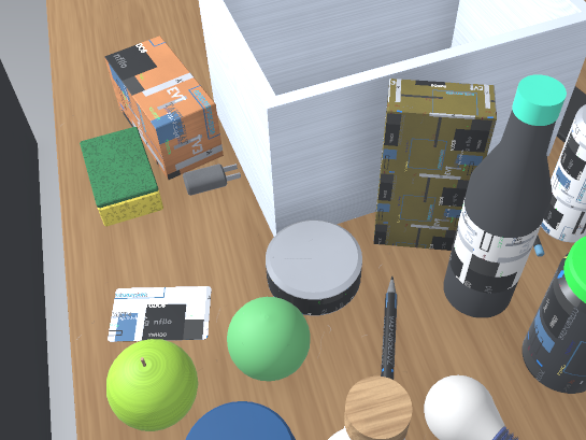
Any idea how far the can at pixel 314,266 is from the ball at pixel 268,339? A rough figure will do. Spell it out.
Ninety-seven millimetres.
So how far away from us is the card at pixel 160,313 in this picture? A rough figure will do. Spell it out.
Six hundred seventeen millimetres.
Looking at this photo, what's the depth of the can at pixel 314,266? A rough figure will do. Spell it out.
Six hundred three millimetres.
